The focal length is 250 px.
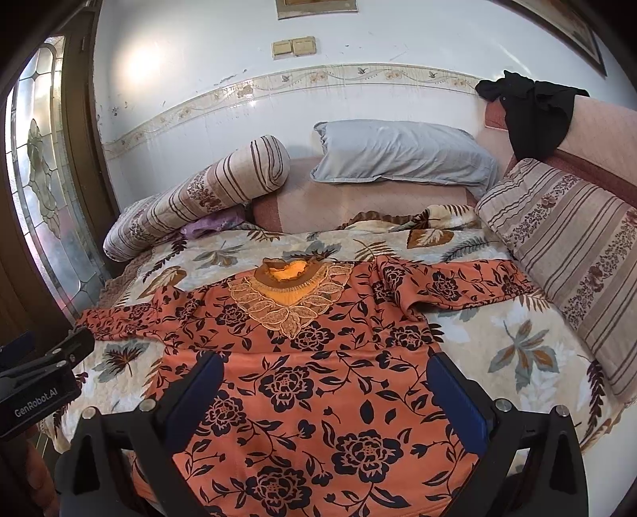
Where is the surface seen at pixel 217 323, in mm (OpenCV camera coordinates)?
(-205, 85, 441)

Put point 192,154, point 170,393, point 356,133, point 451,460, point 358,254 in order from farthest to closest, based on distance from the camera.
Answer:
point 192,154
point 356,133
point 358,254
point 451,460
point 170,393

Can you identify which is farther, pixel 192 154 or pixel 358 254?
pixel 192 154

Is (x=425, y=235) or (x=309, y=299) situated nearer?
(x=309, y=299)

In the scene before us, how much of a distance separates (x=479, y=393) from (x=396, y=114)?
3.743ft

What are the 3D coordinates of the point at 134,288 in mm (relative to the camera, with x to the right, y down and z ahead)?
(-554, 25, 567)

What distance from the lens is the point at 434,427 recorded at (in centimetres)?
24.6

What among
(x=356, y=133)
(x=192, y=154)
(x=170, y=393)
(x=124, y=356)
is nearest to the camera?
(x=170, y=393)

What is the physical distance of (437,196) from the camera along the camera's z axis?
2.485ft

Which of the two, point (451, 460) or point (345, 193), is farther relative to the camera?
point (345, 193)

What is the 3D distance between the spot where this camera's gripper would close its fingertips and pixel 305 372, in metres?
0.228

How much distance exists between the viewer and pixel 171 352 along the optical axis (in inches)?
14.81

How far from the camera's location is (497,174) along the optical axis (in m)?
0.675

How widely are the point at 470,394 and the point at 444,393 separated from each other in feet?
0.068

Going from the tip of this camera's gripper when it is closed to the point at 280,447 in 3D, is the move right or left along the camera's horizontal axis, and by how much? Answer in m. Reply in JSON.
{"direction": "left", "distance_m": 0.053}

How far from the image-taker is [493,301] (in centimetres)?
41.4

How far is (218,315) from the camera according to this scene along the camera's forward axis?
460mm

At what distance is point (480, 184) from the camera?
718mm

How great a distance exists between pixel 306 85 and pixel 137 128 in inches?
33.22

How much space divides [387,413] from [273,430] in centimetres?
14.9

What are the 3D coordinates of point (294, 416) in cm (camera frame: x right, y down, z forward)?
(-3.7, 17.7, 28.0)

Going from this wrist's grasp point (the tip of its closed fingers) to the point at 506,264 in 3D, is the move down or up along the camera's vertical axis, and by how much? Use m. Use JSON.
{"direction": "up", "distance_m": 0.074}

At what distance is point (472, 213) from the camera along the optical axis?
0.719m

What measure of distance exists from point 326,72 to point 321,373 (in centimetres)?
108.9

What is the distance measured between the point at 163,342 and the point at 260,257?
32.9 centimetres

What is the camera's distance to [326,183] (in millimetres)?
761

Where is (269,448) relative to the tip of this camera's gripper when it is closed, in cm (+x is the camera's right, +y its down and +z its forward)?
(-6.7, 17.3, 11.9)
